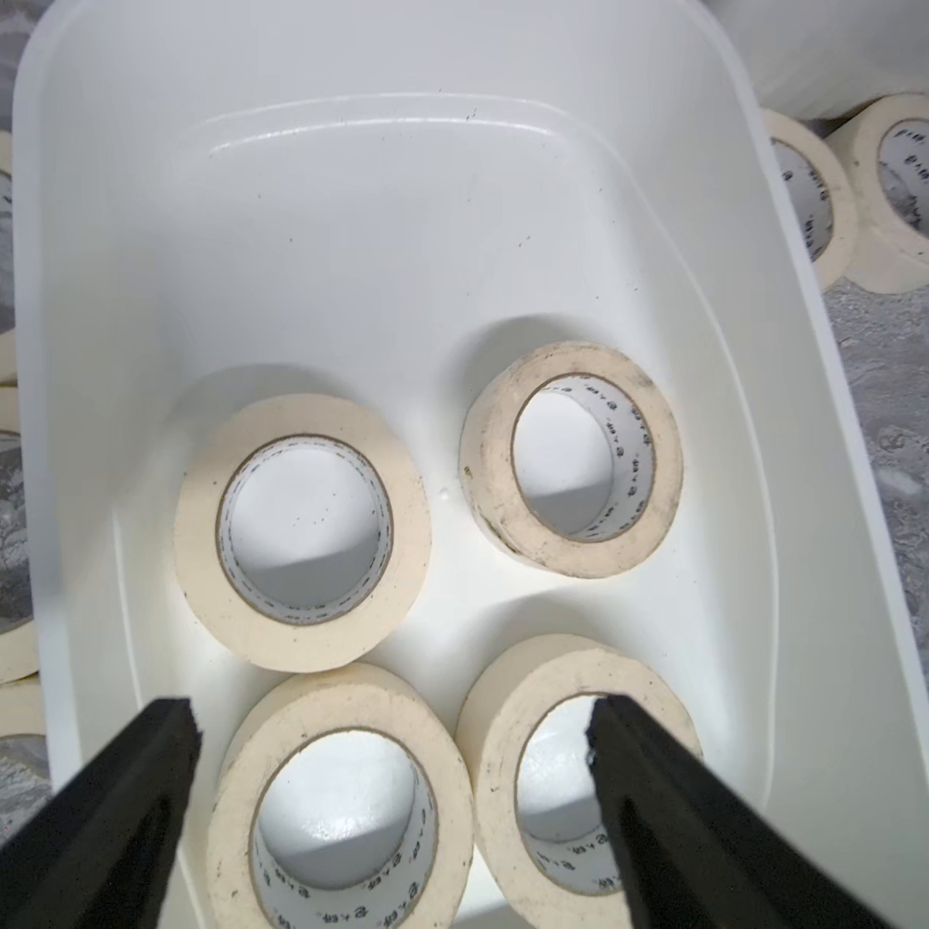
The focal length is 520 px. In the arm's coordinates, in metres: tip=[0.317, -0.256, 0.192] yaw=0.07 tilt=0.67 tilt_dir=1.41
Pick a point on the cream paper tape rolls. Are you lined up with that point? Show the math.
Cream paper tape rolls: at (305, 647)
Where the gripper would land if it went straight down: (336, 617)
Gap right in the picture ≈ -0.013 m
Gap up in the picture ≈ -0.012 m
Picture right, in the arm's axes = (cos(yaw), sin(yaw)) = (cos(0.07), sin(0.07)) = (0.998, 0.070)
Picture up, in the arm's axes = (-sin(yaw), cos(yaw)) = (-0.070, 0.998)
Move = gap right × picture right + gap up × picture up = -0.013 × (0.998, 0.070) + (-0.012) × (-0.070, 0.998) = (-0.012, -0.013) m
New position = tip + move = (0.317, -0.256) + (-0.012, -0.013) = (0.305, -0.269) m
Length of the move = √((-0.012)² + (-0.013)²) = 0.018 m
Lined up (within 0.02 m)? 0.018 < 0.02, so yes
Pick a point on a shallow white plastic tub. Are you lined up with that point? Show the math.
Shallow white plastic tub: at (385, 241)
Where the gripper would land if it went straight down: (336, 617)
Gap right in the picture ≈ 0.028 m
Gap up in the picture ≈ 0.190 m
Picture right, in the arm's axes = (cos(yaw), sin(yaw)) = (cos(0.07), sin(0.07)) = (0.998, 0.070)
Picture up, in the arm's axes = (-sin(yaw), cos(yaw)) = (-0.070, 0.998)
Move = gap right × picture right + gap up × picture up = 0.028 × (0.998, 0.070) + 0.190 × (-0.070, 0.998) = (0.015, 0.192) m
New position = tip + move = (0.317, -0.256) + (0.015, 0.192) = (0.332, -0.064) m
Length of the move = √(0.015² + 0.192²) = 0.193 m
Lined up (within 0.02 m)? 0.193 ≥ 0.02, so no
